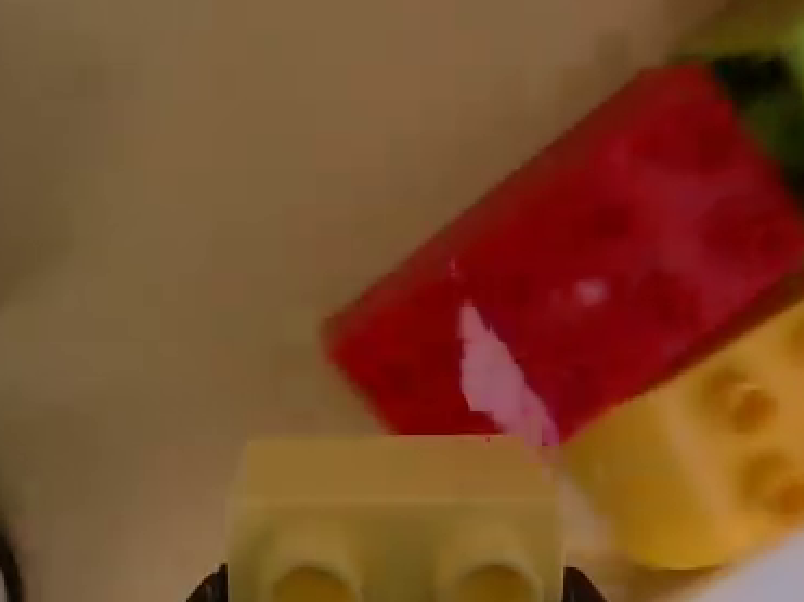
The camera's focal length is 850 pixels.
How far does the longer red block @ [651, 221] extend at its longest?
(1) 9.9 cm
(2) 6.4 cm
2

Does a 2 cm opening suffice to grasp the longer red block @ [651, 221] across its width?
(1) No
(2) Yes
1

